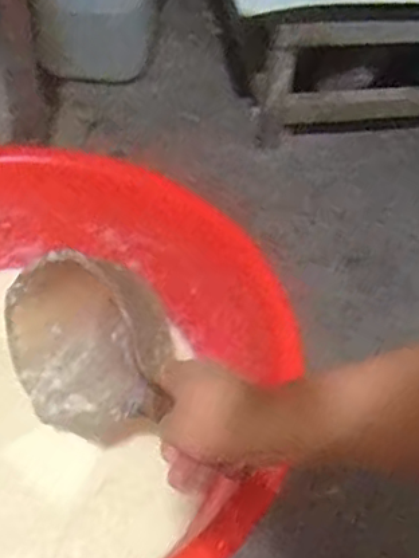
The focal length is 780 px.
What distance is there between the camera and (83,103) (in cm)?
113.8

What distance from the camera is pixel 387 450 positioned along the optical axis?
1.486ft

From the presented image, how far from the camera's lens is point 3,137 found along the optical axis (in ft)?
3.454

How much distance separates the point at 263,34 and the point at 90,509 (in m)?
0.624

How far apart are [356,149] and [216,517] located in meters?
0.727

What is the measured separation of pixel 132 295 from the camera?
64.7 cm

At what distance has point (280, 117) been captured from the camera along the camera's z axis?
110.2 centimetres

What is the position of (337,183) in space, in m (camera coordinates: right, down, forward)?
(0.189, -0.141, 1.148)

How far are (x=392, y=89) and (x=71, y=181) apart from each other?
0.532 m

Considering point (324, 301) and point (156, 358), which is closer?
point (156, 358)

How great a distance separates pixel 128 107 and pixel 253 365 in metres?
0.554

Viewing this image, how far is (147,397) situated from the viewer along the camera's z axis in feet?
2.015

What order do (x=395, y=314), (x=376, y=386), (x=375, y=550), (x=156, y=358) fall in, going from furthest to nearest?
(x=395, y=314)
(x=375, y=550)
(x=156, y=358)
(x=376, y=386)

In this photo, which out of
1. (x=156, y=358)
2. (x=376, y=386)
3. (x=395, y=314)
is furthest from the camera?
(x=395, y=314)

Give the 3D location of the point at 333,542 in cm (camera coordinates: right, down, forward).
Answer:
(11.7, 24.9, 72.8)

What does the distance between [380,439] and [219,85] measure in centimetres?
90.4

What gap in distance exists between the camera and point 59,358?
2.404 feet

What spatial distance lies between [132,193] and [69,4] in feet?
1.498

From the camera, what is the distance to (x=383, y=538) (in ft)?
2.367

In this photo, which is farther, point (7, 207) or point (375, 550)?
point (7, 207)

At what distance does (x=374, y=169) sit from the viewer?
3.817ft

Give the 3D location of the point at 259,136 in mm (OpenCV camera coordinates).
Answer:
(73, -205, 1119)

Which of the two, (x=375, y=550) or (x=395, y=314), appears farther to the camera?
(x=395, y=314)
